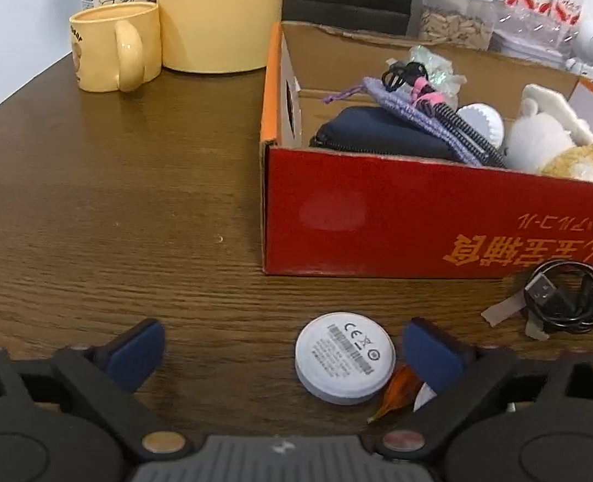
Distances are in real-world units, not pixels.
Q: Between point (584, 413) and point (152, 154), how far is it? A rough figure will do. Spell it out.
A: Eleven inches
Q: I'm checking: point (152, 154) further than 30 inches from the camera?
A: No
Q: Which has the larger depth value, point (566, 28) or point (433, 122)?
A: Point (566, 28)
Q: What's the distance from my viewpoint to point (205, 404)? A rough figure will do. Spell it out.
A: Six inches
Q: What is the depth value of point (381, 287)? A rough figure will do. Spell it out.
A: Eight inches
